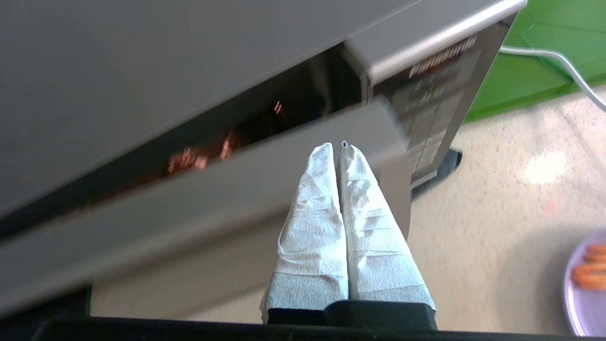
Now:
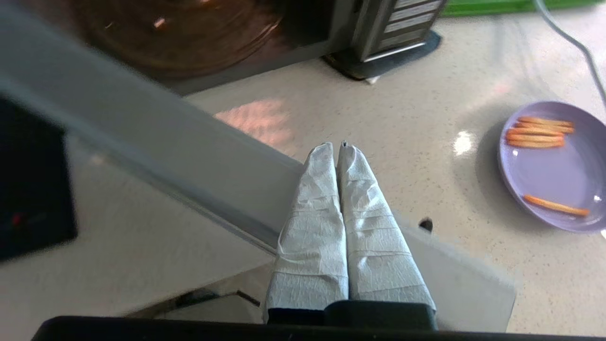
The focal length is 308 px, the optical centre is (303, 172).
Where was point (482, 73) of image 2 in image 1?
[523, 186]
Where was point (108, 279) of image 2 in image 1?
out of view
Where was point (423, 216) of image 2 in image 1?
out of view
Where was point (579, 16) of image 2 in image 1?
out of view
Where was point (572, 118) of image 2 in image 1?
out of view
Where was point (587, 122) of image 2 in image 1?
out of view
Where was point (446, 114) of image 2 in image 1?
[483, 250]
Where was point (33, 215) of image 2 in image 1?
out of view
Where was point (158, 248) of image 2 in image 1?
out of view
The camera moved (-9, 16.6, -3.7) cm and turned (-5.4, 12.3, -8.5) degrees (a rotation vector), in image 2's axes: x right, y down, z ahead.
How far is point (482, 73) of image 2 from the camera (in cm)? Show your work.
In image 1: (523, 186)
Lens distortion: small
Corrected for the turn = (523, 186) rotated by (5.4, -12.3, 8.5) degrees = (433, 181)
Disparity in y = 181 - 73 = 108 px
Pixels from centre = 181 - 172 = 9 px
Depth = (focal length * move down - pixels from centre * move ahead) / disparity = (308 * 16.6 - 9 * (-3.7)) / 108 = (5112.8 - (-33.3)) / 108 = 5146.1 / 108 = 47.6 cm
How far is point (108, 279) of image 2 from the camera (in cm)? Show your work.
In image 1: out of view, so can't triangulate
Depth ≈ 35.7 cm
